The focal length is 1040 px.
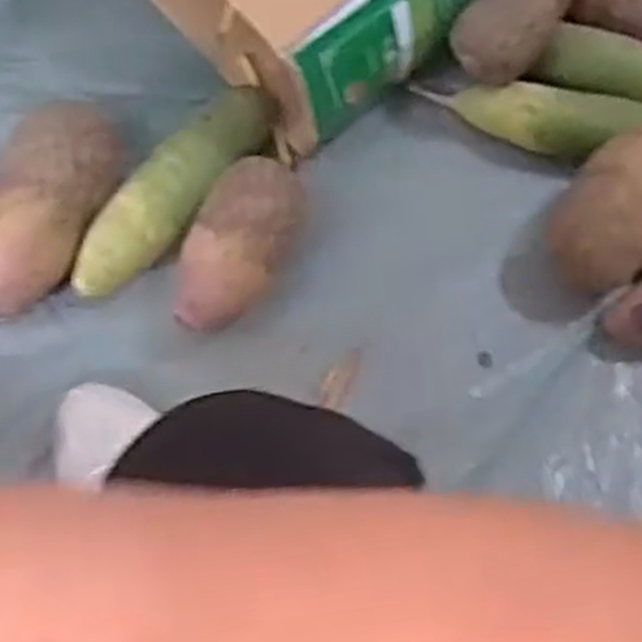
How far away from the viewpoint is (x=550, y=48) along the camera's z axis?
88.5cm

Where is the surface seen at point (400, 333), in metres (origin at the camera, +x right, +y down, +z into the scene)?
(0.062, 0.009, 0.804)

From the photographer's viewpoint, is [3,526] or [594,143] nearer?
[3,526]

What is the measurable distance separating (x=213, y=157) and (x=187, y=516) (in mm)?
628

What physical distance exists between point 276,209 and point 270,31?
0.131 meters

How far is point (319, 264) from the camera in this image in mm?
823

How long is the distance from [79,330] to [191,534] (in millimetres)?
631

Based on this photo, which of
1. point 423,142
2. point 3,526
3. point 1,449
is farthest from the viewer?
point 423,142

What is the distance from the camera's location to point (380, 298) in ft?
2.670

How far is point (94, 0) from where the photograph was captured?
932 mm

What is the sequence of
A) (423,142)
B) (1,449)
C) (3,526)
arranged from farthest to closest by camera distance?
1. (423,142)
2. (1,449)
3. (3,526)

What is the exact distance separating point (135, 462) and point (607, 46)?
672 mm

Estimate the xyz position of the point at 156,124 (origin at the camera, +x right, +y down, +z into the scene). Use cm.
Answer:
(-13.9, -16.7, 87.6)

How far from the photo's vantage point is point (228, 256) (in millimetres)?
755

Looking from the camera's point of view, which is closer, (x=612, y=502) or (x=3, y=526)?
(x=3, y=526)

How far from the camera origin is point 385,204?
0.850 metres

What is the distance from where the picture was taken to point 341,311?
2.654 feet

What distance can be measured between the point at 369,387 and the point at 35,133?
31.5 cm

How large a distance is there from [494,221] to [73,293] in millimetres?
339

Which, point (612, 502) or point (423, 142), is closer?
point (612, 502)

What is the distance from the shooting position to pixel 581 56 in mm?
879

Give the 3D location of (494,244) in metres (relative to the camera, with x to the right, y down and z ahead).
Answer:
(0.140, -0.062, 0.831)

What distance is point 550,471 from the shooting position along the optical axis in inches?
30.34
